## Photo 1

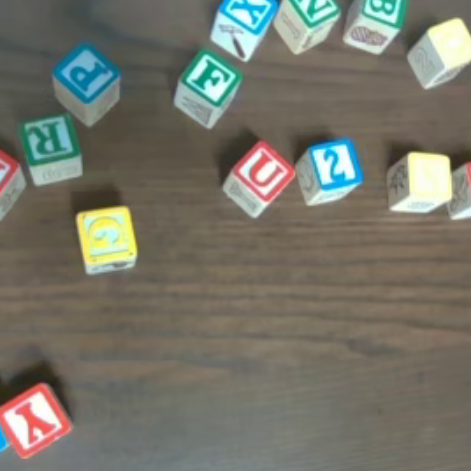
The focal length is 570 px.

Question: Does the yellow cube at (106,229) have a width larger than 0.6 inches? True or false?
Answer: true

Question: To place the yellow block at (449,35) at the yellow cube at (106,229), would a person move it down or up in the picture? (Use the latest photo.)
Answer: down

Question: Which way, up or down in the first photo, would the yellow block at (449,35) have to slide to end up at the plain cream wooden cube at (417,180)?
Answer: down

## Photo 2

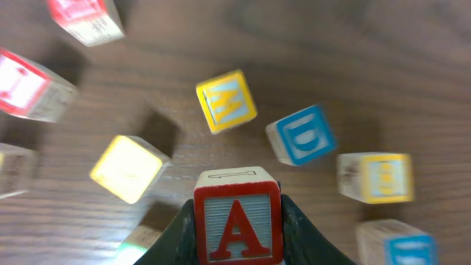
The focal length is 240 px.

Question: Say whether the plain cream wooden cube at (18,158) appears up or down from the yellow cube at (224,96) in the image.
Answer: down

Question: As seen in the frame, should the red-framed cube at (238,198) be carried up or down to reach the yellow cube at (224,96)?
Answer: up

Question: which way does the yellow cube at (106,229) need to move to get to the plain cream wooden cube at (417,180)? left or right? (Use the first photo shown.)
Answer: right

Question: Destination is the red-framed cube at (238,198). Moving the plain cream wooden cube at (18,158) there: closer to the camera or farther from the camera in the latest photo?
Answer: closer

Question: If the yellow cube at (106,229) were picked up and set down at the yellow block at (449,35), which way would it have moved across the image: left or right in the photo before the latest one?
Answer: right

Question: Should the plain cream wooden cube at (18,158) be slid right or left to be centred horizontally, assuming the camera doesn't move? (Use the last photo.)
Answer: right

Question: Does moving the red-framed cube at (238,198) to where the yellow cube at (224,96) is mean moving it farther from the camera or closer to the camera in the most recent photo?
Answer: farther

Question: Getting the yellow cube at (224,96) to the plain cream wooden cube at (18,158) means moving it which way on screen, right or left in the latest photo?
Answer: left

